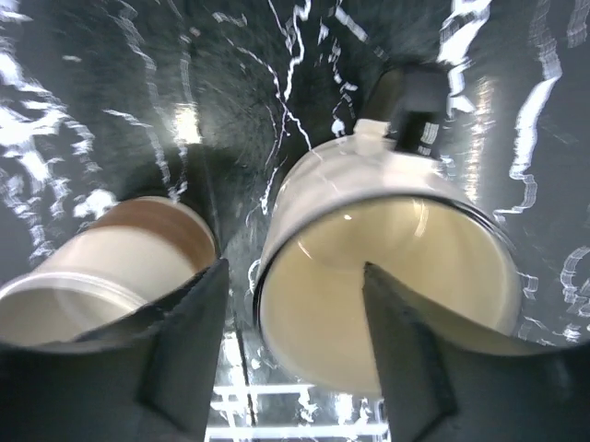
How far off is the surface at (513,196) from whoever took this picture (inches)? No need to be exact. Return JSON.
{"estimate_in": 8}
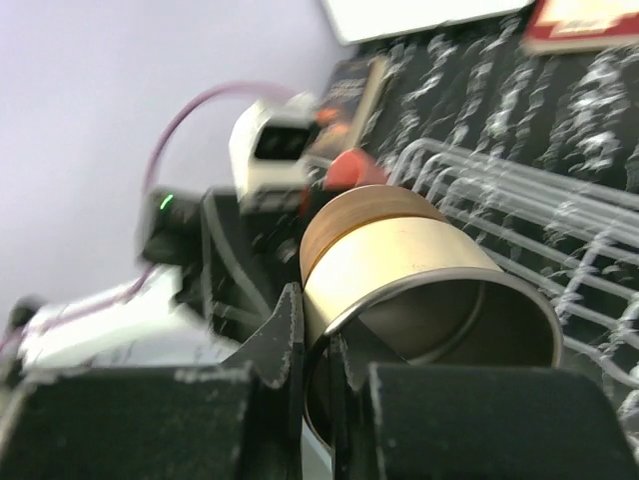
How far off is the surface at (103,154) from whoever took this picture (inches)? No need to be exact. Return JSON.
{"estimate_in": 26}
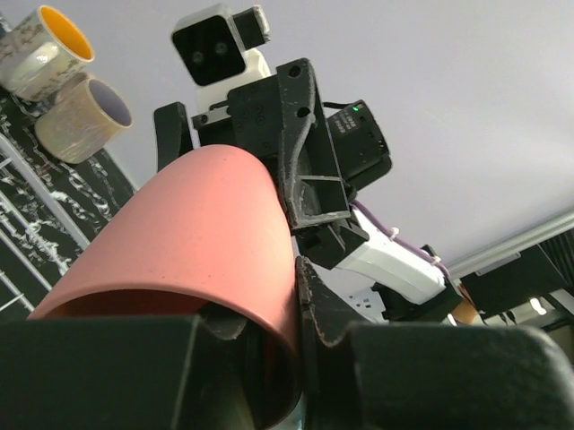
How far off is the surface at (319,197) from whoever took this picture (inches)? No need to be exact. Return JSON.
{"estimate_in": 8}
